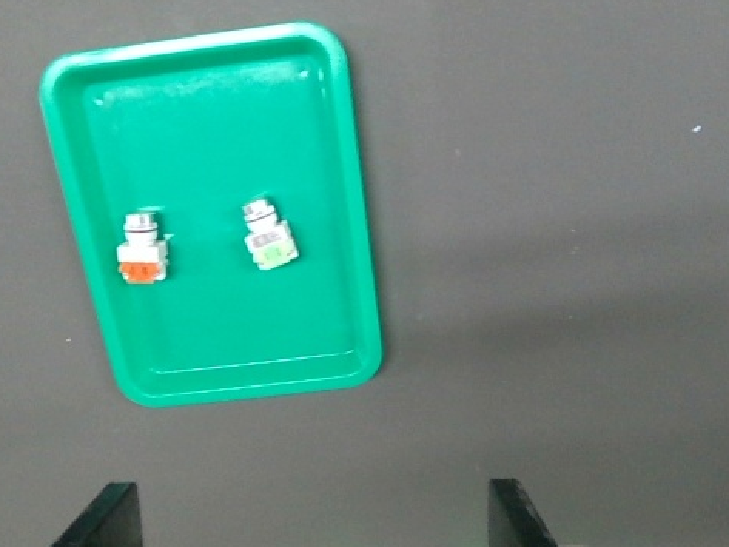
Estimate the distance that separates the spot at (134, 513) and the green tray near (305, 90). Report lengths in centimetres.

About 44.4 centimetres

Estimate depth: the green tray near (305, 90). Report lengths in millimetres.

About 529 millimetres

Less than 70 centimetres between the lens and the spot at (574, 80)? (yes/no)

Yes

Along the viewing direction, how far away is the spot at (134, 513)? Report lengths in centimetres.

About 14.3 centimetres

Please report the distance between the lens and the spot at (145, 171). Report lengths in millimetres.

About 550 millimetres

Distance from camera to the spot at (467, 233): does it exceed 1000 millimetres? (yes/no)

No

